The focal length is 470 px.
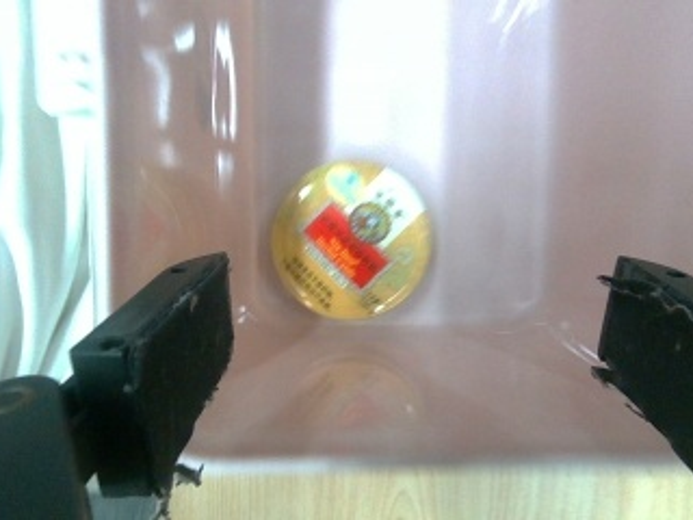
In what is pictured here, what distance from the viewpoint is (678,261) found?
0.223 m

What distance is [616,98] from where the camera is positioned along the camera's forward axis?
0.216 meters

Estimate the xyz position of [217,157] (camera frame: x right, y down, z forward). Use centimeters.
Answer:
(-5.8, -4.7, 21.7)

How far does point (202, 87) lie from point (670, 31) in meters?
0.217

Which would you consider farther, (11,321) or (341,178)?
(11,321)

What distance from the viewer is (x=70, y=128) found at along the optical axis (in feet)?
0.760

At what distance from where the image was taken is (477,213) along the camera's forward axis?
223 millimetres

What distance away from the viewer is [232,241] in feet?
0.727

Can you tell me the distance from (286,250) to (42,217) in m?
0.124

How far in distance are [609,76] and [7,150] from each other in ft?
0.927

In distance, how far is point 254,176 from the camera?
0.224 m

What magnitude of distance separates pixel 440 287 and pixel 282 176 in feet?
0.303

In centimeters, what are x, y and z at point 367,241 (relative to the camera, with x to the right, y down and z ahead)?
(0.9, -0.8, 20.3)

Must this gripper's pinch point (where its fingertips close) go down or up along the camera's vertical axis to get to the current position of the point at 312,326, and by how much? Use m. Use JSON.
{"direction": "down", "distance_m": 0.025}

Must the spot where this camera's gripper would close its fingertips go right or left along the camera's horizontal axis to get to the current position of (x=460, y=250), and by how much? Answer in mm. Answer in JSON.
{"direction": "right", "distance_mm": 41}

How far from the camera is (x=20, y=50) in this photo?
0.728 feet

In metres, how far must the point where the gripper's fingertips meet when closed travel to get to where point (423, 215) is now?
0.096

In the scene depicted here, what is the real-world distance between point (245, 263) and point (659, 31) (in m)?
0.222

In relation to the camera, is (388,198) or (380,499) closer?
(388,198)

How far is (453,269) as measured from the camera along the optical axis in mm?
226

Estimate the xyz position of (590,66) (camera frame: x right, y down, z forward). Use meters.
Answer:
(0.115, -0.091, 0.215)

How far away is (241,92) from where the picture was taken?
0.221m

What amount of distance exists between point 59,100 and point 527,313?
24.4 centimetres

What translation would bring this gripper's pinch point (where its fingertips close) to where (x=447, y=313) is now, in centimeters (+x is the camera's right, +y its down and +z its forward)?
(3.5, 1.9, 11.6)
